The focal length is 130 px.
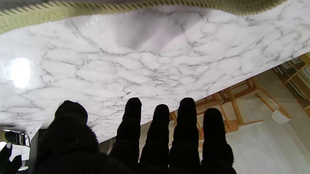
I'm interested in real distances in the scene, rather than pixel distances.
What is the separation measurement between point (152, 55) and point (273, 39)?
22.9 centimetres

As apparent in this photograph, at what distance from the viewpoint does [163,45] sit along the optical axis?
18.9 centimetres

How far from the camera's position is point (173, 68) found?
254 millimetres

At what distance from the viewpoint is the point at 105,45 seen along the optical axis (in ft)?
0.547

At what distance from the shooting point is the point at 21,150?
544 millimetres

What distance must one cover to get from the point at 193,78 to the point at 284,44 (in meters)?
0.190

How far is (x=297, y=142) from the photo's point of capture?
442 mm

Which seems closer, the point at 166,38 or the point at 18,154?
the point at 166,38

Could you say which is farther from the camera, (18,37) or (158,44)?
(158,44)

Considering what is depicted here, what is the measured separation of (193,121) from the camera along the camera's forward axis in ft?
0.407

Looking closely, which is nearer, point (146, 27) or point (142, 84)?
point (146, 27)

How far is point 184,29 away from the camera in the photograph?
17.3cm

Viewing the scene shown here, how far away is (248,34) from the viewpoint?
8.27 inches

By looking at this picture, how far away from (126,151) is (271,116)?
0.629m

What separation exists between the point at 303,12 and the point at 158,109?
0.865 feet

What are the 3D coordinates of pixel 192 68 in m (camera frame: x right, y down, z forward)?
(0.081, -0.048, 0.268)

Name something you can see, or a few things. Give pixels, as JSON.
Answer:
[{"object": "strap", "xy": [97, 10]}]

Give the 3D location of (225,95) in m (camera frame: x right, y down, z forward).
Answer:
(0.336, 0.012, 0.606)
